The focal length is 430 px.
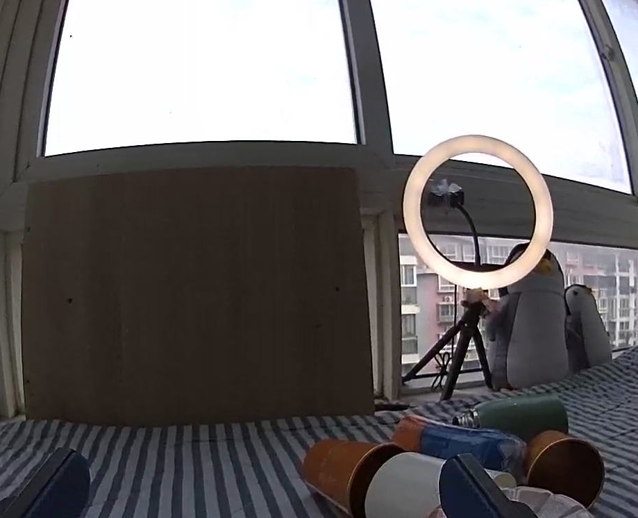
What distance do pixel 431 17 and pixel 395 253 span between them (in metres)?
0.60

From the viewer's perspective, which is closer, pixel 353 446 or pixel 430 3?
pixel 353 446

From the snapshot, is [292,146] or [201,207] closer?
[201,207]

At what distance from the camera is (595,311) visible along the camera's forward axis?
0.82 metres

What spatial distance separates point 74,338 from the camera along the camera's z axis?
56.2cm

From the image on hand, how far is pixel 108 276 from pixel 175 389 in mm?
202

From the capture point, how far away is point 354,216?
702 millimetres

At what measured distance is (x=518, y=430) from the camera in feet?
1.24

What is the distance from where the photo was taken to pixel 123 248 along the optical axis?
60.6 centimetres

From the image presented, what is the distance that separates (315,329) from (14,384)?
53.9cm

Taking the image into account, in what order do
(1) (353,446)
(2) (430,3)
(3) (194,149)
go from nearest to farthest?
(1) (353,446), (3) (194,149), (2) (430,3)

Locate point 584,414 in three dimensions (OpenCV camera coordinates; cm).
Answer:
(41.4, 21.3, 53.0)

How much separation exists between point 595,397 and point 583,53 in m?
1.07

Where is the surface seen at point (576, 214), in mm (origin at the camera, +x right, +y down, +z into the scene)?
(623, -128, 900)

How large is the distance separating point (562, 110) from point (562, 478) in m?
1.02

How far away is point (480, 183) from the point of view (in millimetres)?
786

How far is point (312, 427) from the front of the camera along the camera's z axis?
55.2cm

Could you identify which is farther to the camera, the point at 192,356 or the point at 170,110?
the point at 170,110

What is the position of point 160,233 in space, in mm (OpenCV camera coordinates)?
(-240, -43, 623)

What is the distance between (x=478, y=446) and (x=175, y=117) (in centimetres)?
69.5

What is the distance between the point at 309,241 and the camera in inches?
26.54

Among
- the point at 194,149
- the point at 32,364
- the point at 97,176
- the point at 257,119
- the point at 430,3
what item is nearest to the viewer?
the point at 32,364

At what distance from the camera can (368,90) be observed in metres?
0.79
